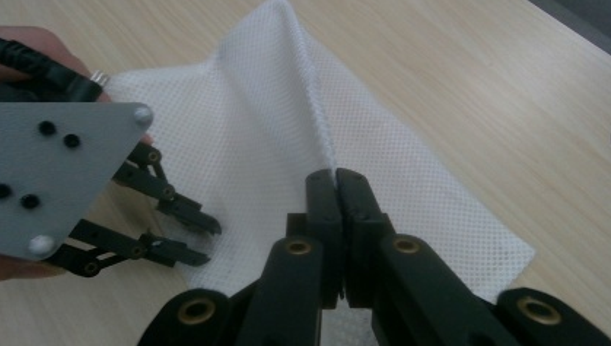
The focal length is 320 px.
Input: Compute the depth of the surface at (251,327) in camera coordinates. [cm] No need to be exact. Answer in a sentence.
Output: Along the camera's viewing axis, the surface at (251,327) is 5 cm out.
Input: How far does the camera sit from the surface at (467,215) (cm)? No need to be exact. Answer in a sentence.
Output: The surface at (467,215) has a depth from the camera of 23 cm.
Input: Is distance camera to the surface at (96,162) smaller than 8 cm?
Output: No
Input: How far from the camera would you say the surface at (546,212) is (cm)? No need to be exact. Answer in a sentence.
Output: The camera is separated from the surface at (546,212) by 24 cm.
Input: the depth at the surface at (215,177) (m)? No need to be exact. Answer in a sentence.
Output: The camera is separated from the surface at (215,177) by 0.23 m.
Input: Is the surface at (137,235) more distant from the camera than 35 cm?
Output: No
